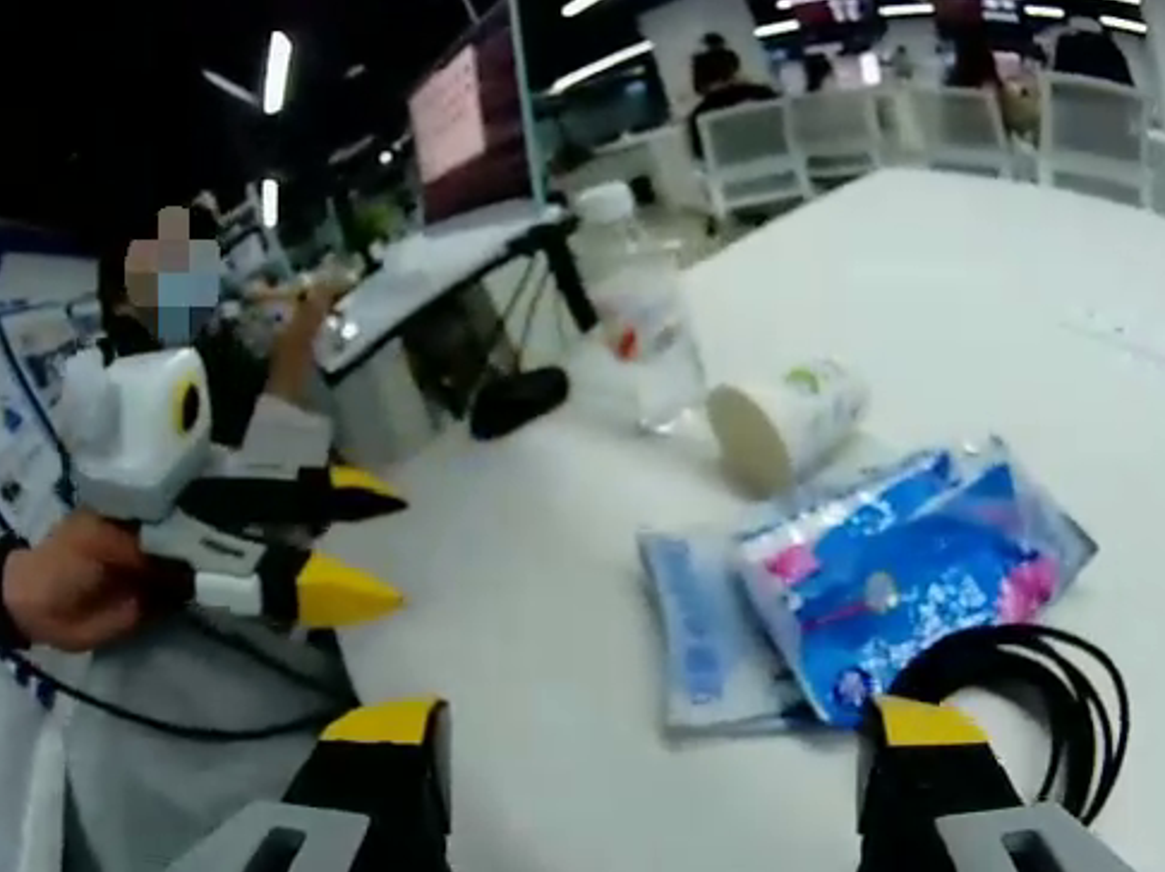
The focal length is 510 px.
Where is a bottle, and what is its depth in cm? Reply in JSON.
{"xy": [631, 269], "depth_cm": 29.0}
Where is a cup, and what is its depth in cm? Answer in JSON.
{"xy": [782, 430], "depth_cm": 25.2}
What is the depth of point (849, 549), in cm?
19.9
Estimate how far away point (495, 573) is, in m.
0.32
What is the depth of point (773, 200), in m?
2.08
